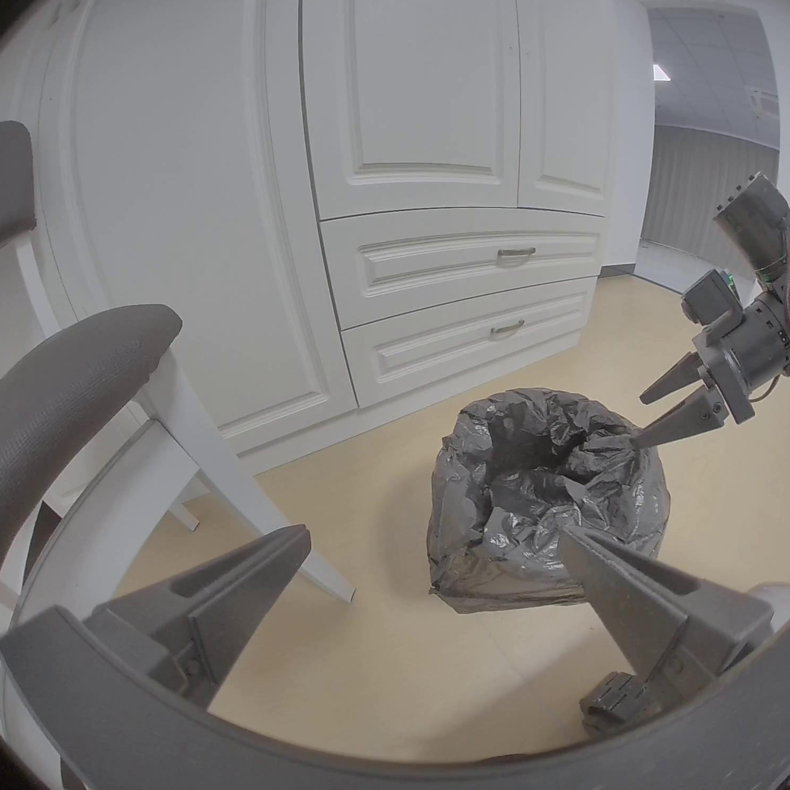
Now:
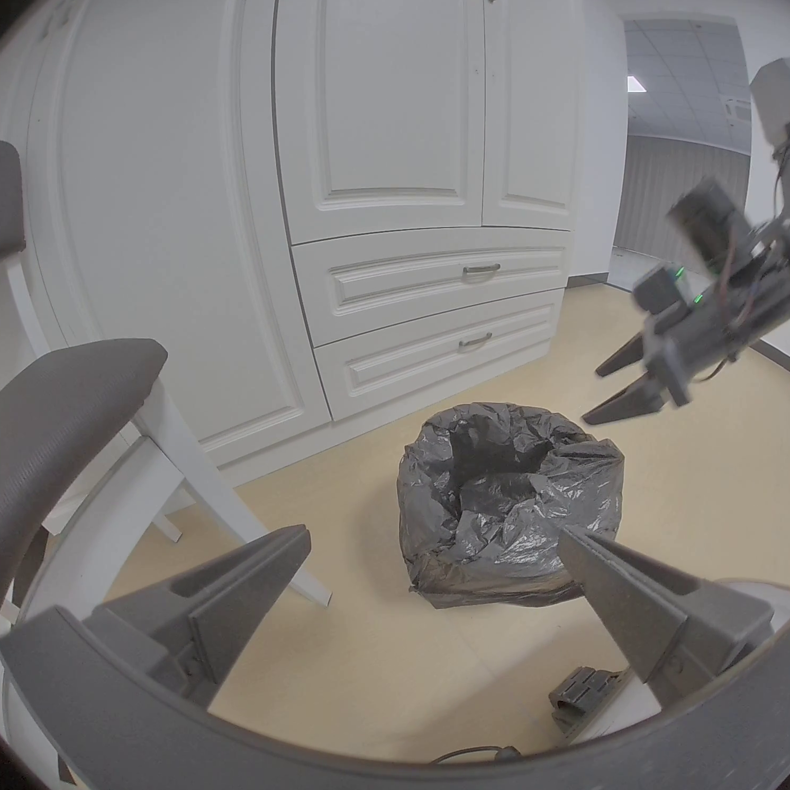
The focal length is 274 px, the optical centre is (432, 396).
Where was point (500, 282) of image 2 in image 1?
[534, 267]
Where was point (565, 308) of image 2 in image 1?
[597, 297]
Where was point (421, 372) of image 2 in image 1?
[451, 359]
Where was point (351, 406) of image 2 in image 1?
[378, 392]
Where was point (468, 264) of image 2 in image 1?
[502, 247]
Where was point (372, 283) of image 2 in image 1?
[404, 263]
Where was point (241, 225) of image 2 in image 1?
[266, 199]
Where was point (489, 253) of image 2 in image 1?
[524, 236]
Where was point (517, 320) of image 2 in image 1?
[549, 308]
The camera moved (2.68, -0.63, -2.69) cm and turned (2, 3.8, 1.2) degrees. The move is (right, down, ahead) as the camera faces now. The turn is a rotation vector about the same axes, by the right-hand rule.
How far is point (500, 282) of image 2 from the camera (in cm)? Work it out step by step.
Same point in image 1: (534, 267)
Lens distortion: too large to triangulate
Depth ≈ 65.0 cm
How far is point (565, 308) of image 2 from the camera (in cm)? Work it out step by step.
Same point in image 1: (597, 297)
Lens distortion: too large to triangulate
Depth ≈ 145.2 cm
